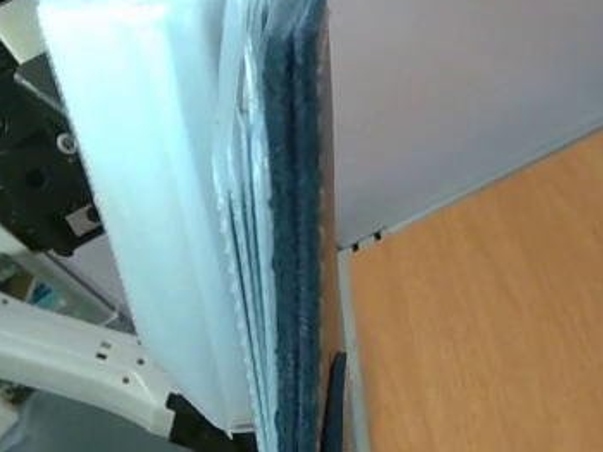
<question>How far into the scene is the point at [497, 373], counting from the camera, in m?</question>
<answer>0.554 m</answer>
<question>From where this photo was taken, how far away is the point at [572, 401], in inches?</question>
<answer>19.7 in</answer>
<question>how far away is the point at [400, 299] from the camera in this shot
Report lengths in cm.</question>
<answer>67.5 cm</answer>
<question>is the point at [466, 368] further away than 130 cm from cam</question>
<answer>no</answer>
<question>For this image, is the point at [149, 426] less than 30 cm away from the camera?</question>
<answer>no</answer>
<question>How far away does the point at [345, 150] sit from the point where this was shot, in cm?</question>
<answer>76.8 cm</answer>
